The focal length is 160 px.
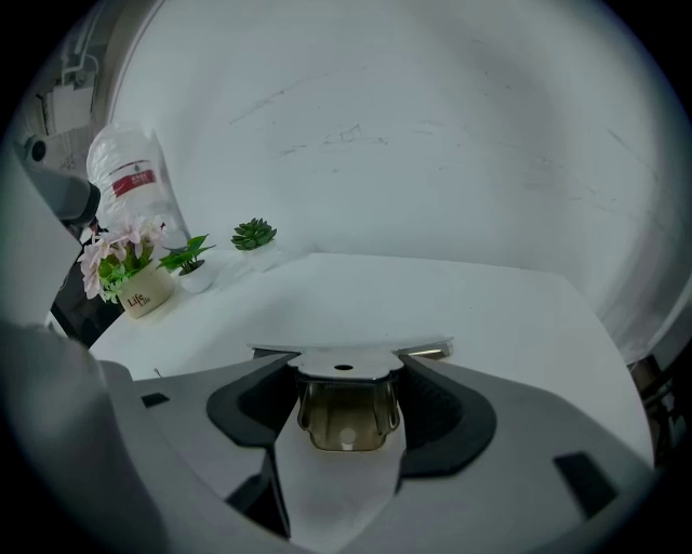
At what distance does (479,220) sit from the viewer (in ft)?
0.738

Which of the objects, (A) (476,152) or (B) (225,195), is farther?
(B) (225,195)

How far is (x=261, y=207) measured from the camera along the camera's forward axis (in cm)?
33.9

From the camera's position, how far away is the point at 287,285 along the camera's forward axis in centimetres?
23.1

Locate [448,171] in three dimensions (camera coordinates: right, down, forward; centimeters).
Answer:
(15.6, -16.2, 20.4)

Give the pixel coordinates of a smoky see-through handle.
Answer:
[343,417]

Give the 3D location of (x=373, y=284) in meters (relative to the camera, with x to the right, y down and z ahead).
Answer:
(0.035, 0.011, 0.216)

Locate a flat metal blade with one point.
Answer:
(353,352)

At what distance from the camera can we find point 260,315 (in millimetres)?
183

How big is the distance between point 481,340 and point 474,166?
0.247 m

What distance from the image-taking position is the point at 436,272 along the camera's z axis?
0.223 metres

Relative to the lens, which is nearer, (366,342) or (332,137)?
(366,342)

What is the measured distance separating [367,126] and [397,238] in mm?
198

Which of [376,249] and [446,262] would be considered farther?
[376,249]

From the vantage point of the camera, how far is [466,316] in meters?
0.152

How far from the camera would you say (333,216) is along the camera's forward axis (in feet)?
1.003

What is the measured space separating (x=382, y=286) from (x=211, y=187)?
1.713 ft

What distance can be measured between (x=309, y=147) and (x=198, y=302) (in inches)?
12.85

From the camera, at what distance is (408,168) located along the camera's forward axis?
8.73 inches
